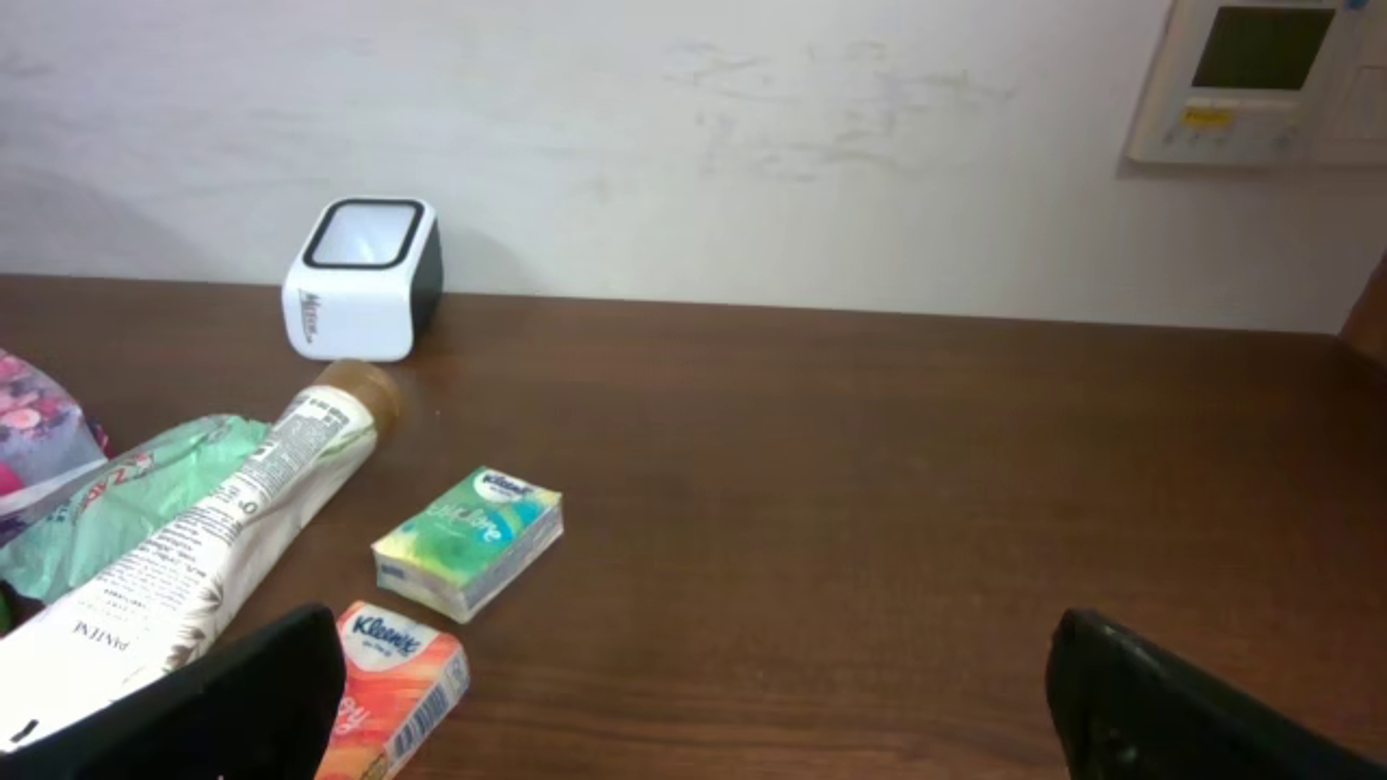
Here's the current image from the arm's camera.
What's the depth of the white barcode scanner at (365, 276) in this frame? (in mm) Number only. 493
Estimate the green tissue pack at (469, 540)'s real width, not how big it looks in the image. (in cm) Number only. 5.3
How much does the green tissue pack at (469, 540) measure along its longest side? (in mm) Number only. 76
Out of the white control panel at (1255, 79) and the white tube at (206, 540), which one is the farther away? white control panel
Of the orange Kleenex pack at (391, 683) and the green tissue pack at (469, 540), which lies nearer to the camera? orange Kleenex pack
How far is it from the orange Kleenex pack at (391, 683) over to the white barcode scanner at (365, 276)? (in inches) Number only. 12.8
